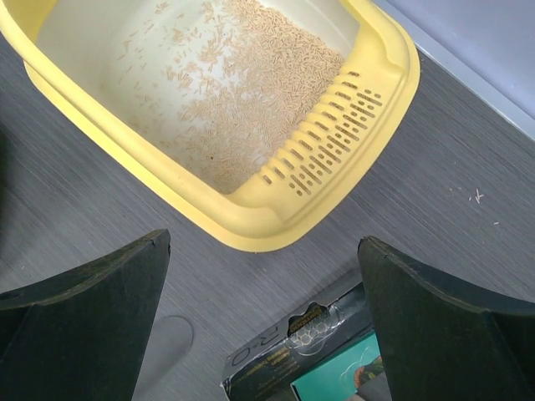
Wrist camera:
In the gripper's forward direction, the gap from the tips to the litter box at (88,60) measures 32.1 cm.
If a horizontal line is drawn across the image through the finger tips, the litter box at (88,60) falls above it.
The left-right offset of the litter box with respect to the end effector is 23.0 cm left.
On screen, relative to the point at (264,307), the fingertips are higher.
